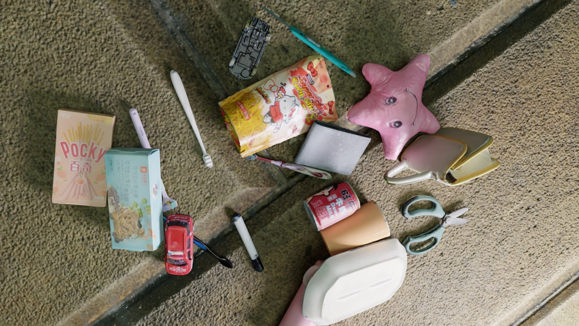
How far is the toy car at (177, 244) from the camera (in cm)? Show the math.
Opposite edges: (179, 213), (178, 275)
Actual size: about 11.0 cm
Size in pixels = sqrt((179 - 178)^2 + (275 - 213)^2) = 62 px
Focal length: about 420 px
Distance = focal length * actual size / size in pixels = 420 * 11.0 / 62 = 74.5 cm
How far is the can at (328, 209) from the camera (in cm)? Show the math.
Opposite edges: (309, 216), (355, 193)
Actual size: about 10.0 cm
Size in pixels = sqrt((355 - 309)^2 + (216 - 193)^2) = 51 px
Distance = focal length * actual size / size in pixels = 420 * 10.0 / 51 = 82.4 cm
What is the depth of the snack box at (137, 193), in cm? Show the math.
Opposite edges: (132, 147), (138, 251)
Actual size: about 17.6 cm
Size in pixels = sqrt((138 - 132)^2 + (251 - 147)^2) = 104 px
Distance = focal length * actual size / size in pixels = 420 * 17.6 / 104 = 71.1 cm
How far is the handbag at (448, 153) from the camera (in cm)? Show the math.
Opposite edges: (395, 164), (497, 167)
Actual size: about 19.1 cm
Size in pixels = sqrt((497 - 395)^2 + (167 - 164)^2) = 102 px
Distance = focal length * actual size / size in pixels = 420 * 19.1 / 102 = 78.6 cm
